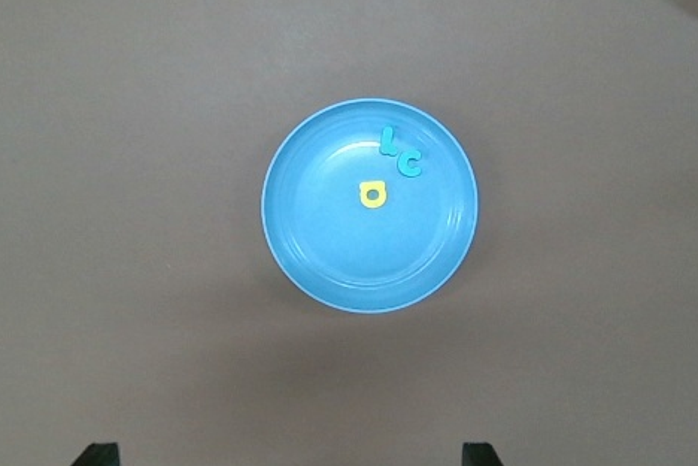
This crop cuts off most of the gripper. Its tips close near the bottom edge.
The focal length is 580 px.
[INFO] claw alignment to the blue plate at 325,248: right 0.6 cm and up 1.7 cm
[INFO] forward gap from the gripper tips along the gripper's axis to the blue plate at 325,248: 39.0 cm
